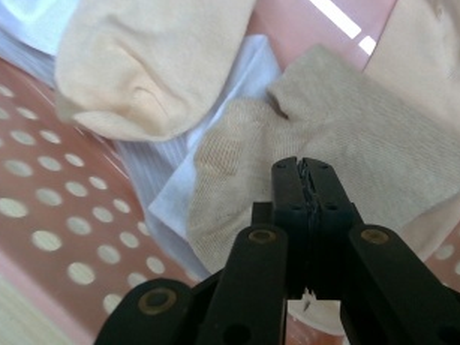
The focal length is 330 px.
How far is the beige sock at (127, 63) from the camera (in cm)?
15.0
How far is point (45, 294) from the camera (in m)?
0.09
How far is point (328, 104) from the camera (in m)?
0.15
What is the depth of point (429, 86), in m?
0.16
